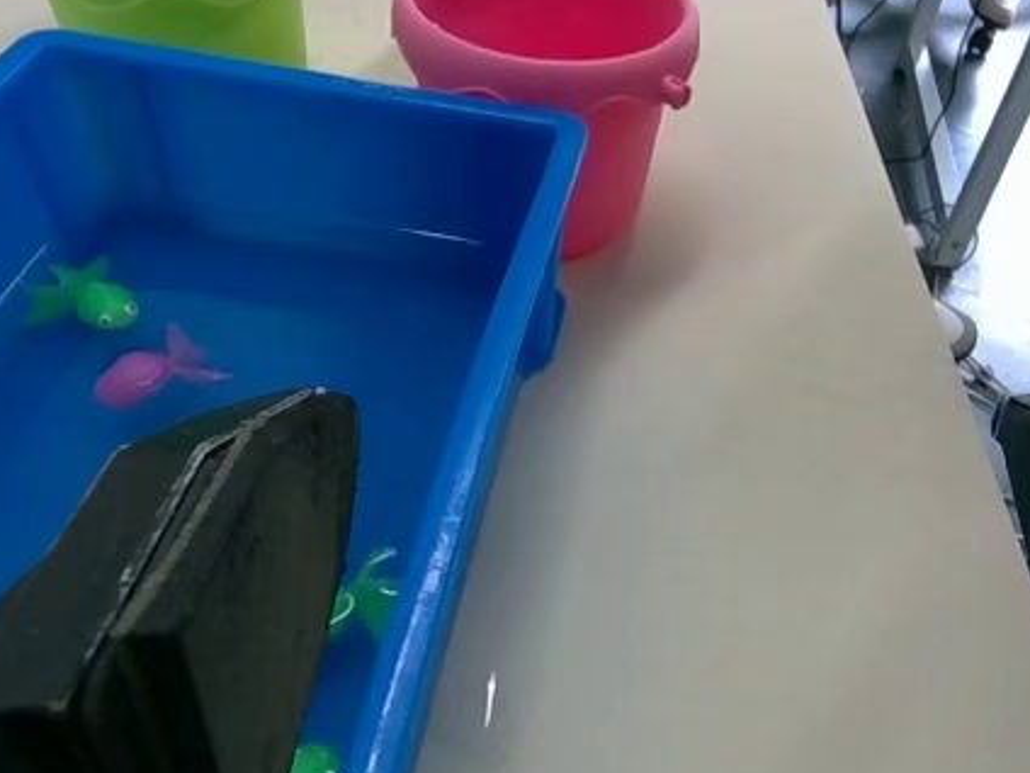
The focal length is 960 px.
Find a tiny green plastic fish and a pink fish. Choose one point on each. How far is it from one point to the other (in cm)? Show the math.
Tiny green plastic fish: at (105, 305), depth ≈ 32.7 cm
Pink fish: at (139, 375), depth ≈ 30.7 cm
Offset across the image ≈ 3.4 cm
Depth offset = 32.7 - 30.7 = 2.0 cm
Total distance = sqrt(offset across the image^2 + depth offset^2) = sqrt(3.4^2 + 2.0^2) = 3.9 cm
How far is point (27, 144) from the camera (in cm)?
32.1
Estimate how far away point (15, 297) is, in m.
0.321
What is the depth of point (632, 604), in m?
0.298
